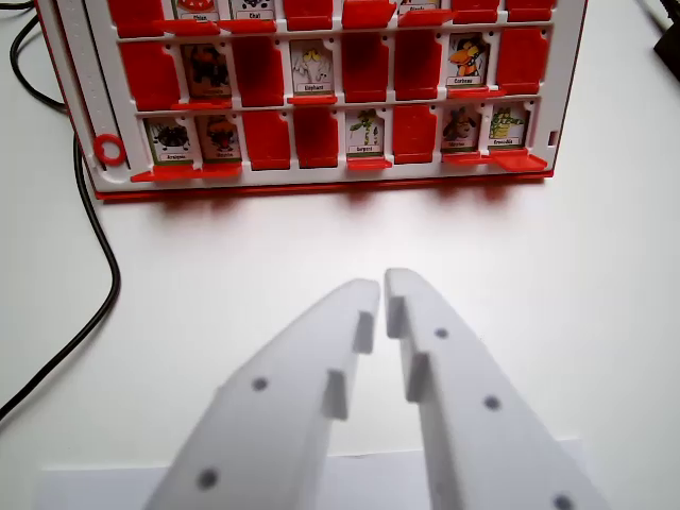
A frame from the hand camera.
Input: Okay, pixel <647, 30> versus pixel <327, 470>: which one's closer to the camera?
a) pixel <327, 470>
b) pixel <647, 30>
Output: a) pixel <327, 470>
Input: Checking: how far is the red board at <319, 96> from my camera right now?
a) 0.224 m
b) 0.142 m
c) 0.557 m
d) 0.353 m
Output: a) 0.224 m
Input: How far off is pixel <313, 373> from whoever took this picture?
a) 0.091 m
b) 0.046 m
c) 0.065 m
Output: c) 0.065 m
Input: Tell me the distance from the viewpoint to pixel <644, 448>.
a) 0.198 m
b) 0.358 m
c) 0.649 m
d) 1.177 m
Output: a) 0.198 m
